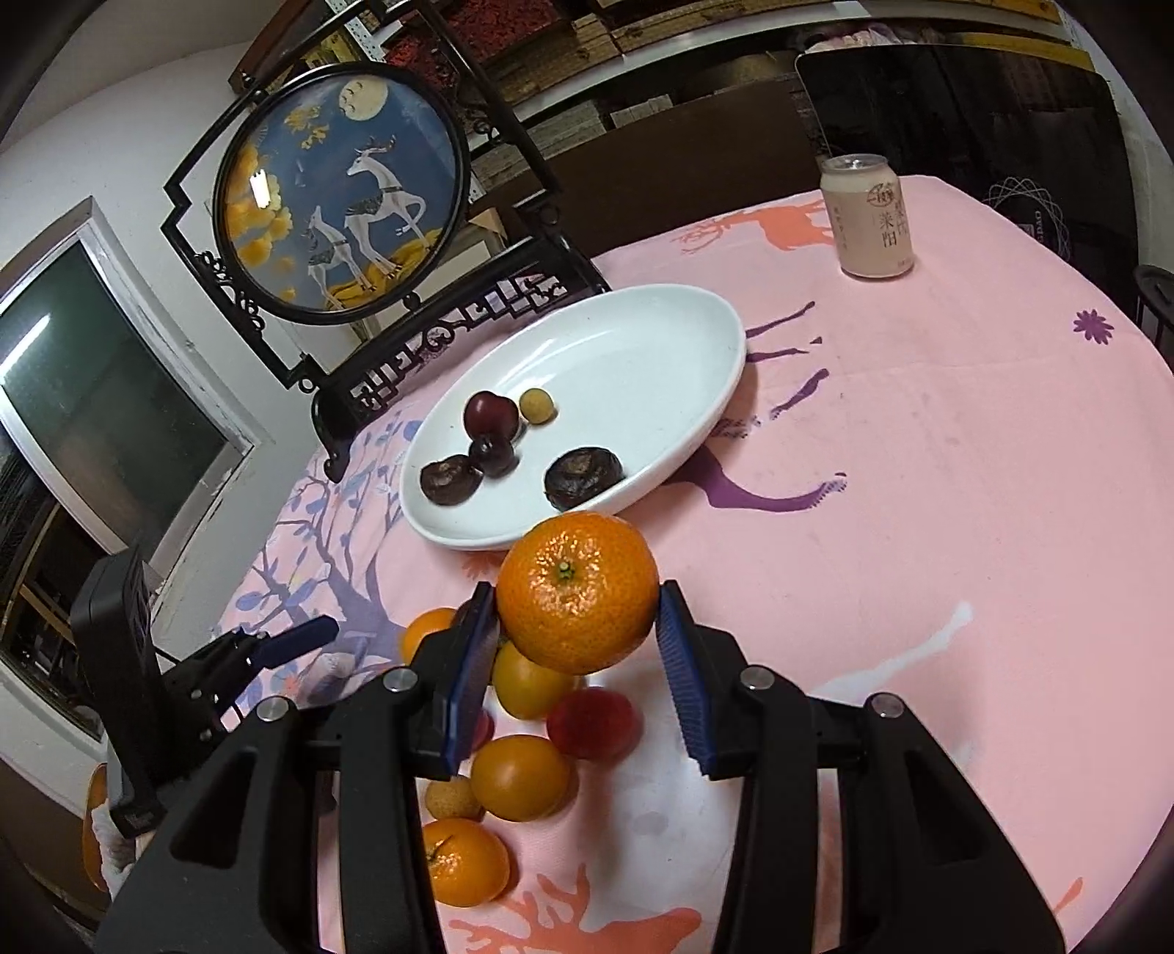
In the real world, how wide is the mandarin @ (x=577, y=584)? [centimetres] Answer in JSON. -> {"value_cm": 4.1}
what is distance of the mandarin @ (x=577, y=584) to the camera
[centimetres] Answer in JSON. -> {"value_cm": 10.6}
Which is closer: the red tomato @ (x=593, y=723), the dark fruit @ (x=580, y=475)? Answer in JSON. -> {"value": "red tomato"}
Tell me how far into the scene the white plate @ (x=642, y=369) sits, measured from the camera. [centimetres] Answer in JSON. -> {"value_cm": 31.2}
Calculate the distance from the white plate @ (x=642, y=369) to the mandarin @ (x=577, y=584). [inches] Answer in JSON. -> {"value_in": 9.3}
